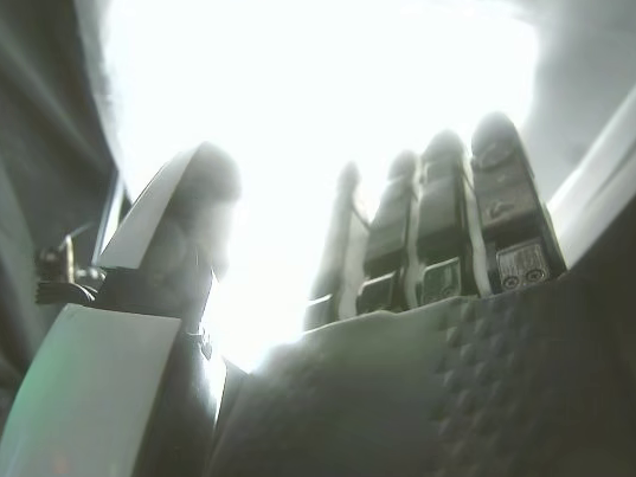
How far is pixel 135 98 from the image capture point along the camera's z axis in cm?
54.1

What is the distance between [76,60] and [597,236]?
0.649 m

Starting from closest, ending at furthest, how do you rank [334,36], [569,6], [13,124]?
1. [569,6]
2. [334,36]
3. [13,124]

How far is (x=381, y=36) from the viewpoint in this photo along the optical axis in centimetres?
34.7

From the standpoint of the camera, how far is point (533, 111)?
0.308 m

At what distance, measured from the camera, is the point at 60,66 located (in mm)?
549

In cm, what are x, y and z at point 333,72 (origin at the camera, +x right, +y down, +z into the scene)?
(1.6, -16.3, 38.7)

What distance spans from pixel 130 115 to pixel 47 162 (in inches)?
6.36

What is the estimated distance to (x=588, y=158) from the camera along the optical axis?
0.296 m

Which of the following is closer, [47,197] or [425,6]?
[425,6]

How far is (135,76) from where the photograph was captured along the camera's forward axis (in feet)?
1.699

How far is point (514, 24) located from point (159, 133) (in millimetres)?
449

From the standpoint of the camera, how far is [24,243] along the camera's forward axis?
667mm

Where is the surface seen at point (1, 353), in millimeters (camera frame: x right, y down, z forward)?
(-591, 216, 770)

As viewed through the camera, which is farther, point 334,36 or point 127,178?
point 127,178

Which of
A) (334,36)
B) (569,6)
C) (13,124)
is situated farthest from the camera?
(13,124)

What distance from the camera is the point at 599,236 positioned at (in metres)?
0.309

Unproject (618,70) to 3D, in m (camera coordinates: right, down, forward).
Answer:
(0.218, -0.122, 0.265)

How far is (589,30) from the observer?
26.6 cm

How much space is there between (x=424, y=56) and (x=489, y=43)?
0.178ft

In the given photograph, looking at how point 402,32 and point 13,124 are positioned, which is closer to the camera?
point 402,32

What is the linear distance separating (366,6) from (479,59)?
0.358ft

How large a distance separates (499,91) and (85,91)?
547 mm
